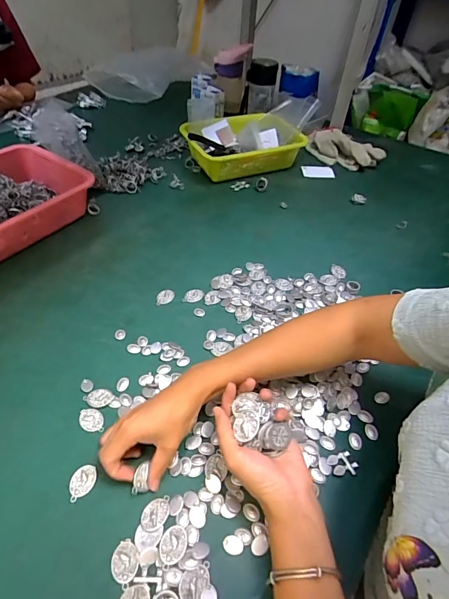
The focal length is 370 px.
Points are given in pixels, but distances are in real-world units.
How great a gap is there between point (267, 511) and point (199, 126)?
32.43 inches

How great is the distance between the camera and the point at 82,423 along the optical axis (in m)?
0.438

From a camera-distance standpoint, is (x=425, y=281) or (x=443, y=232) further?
(x=443, y=232)

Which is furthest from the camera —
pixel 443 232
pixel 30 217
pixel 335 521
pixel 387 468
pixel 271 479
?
pixel 443 232

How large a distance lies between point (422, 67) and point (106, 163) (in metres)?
1.789

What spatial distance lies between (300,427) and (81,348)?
0.309 m

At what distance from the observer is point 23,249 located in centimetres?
63.2

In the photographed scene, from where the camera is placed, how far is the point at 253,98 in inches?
39.48

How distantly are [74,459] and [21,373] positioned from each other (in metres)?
0.141

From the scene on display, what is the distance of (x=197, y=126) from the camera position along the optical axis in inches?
34.46

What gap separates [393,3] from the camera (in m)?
1.458

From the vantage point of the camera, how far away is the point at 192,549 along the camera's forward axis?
35.4 centimetres

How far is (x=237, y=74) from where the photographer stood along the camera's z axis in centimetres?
95.2

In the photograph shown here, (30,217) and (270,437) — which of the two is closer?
(270,437)

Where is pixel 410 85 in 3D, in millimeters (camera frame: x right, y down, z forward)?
(875, -1005, 1726)

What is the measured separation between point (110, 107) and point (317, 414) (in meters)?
1.132

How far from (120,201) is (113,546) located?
2.026 feet

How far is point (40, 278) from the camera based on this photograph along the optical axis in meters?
0.587

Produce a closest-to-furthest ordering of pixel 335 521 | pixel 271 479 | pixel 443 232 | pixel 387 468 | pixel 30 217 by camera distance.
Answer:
pixel 271 479 → pixel 335 521 → pixel 387 468 → pixel 30 217 → pixel 443 232

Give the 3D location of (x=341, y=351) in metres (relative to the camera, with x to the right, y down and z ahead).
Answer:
(0.129, 0.058, 0.406)

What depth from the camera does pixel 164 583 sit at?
13.16 inches

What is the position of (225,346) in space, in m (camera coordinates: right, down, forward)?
(0.001, 0.066, 0.521)

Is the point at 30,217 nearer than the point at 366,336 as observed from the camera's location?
No
